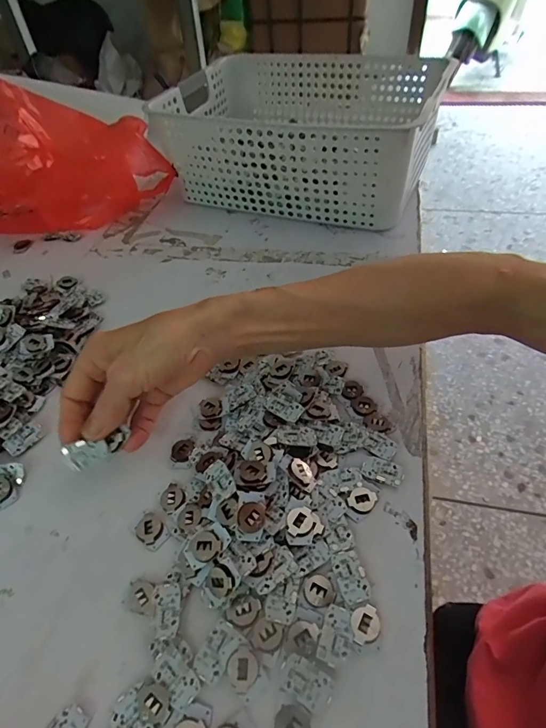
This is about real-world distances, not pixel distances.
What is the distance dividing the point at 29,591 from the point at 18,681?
1.96 inches

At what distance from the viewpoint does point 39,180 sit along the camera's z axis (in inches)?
22.00

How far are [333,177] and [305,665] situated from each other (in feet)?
1.506

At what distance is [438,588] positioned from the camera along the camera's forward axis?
0.958m

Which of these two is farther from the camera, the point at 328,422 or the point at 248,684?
the point at 328,422

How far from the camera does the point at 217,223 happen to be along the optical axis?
0.585 m

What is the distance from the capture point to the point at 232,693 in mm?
225

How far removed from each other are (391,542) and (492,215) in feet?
7.491

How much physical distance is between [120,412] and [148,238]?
347 mm

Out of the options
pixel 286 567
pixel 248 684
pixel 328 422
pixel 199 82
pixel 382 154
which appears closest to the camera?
pixel 248 684

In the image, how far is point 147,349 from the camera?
0.865ft

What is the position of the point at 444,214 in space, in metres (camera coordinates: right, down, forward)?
(0.885, -0.770, 2.135)

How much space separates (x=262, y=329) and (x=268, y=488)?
109 mm

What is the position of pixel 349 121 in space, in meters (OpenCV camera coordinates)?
(0.124, -0.393, 0.673)

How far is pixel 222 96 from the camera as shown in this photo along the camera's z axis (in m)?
0.672

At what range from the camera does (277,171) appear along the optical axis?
501mm

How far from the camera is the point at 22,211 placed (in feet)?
1.816

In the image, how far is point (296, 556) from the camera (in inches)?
10.49

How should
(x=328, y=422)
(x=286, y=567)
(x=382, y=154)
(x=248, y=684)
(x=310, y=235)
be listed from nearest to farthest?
(x=248, y=684) → (x=286, y=567) → (x=328, y=422) → (x=382, y=154) → (x=310, y=235)

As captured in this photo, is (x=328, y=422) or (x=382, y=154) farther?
(x=382, y=154)

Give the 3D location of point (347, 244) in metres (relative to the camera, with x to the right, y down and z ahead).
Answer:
(0.098, -0.158, 0.549)

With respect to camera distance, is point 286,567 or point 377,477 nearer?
point 286,567

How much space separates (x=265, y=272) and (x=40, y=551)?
1.125ft
